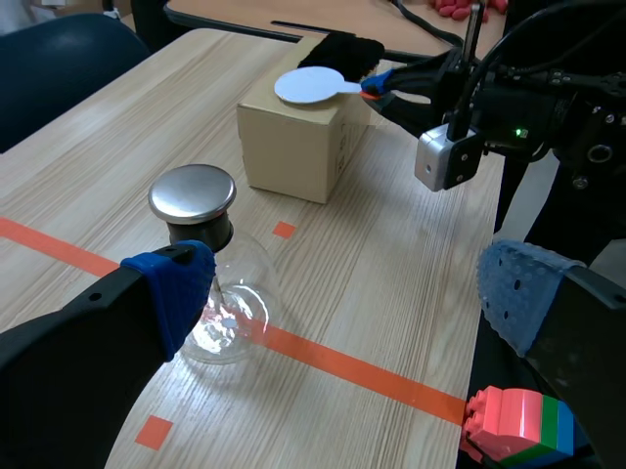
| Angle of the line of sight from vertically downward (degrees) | 41 |
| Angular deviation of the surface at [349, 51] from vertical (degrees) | 85 |
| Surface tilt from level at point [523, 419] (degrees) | 29 |
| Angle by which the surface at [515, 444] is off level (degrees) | 87 |
